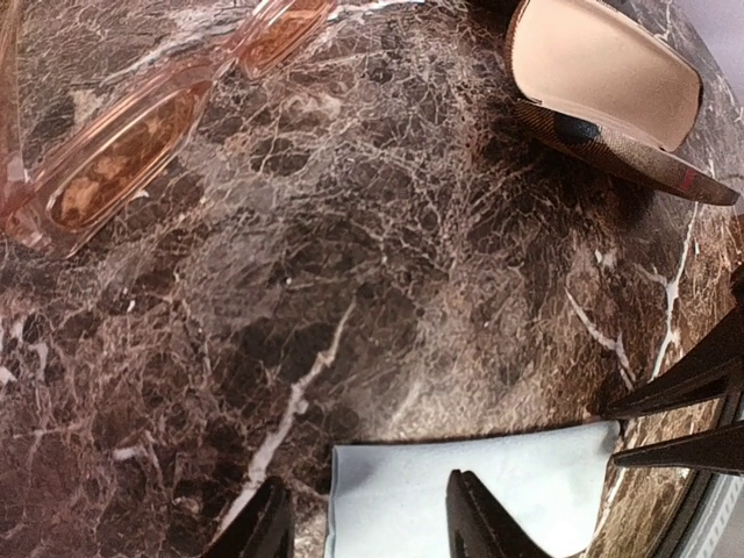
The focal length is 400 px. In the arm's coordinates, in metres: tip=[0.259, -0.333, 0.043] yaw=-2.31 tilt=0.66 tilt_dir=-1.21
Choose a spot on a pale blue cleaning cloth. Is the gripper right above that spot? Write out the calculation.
Pale blue cleaning cloth: pixel (546, 476)
Where the gripper would land: (343, 463)
Offset right in the picture ≈ 0.090 m
Offset up in the picture ≈ -0.023 m
Picture right, in the arm's axes = (cos(yaw), sin(yaw)) = (cos(-2.31), sin(-2.31)) = (-0.674, -0.739)
Picture up, in the arm's axes = (-sin(yaw), cos(yaw)) = (0.739, -0.674)
Move = offset right × picture right + offset up × picture up = 0.090 × (-0.674, -0.739) + (-0.023) × (0.739, -0.674) = (-0.078, -0.051) m
New position = tip + move = (0.259, -0.333) + (-0.078, -0.051) = (0.181, -0.384) m
Length of the move = √((-0.078)² + (-0.051)²) = 0.093 m
Lined up (within 0.02 m)? 0.093 ≥ 0.02, so no
